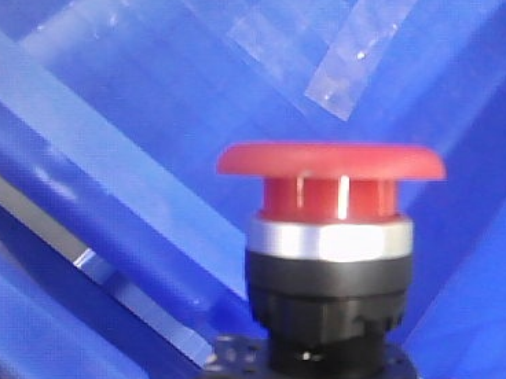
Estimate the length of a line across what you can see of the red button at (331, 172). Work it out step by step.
Actual size ≈ 1.2 cm
Endpoints: (331, 143), (331, 220)
Apparent size = 220 - 143 = 77 px
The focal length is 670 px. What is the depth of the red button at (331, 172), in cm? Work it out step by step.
Depth = focal length · actual size / apparent size = 670 · 1.2 / 77 = 10.4 cm
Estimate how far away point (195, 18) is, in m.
0.382
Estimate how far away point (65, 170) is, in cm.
19.0
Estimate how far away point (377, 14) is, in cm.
42.4
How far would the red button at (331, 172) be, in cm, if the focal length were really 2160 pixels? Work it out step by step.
Depth = focal length · actual size / apparent size = 2160 · 1.2 / 77 = 33.7 cm
